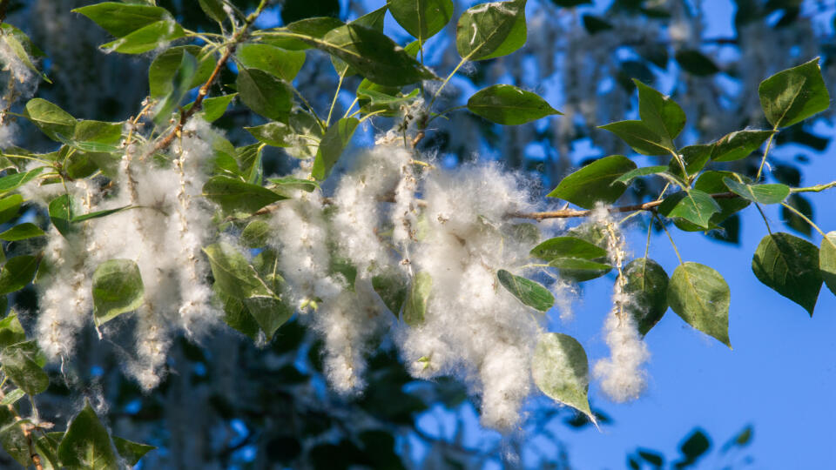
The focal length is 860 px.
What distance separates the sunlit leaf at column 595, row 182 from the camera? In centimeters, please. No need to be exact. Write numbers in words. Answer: fifty-nine centimetres
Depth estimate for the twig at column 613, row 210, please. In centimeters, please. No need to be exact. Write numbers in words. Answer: fifty-nine centimetres
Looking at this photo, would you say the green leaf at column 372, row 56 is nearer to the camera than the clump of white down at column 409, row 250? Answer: yes
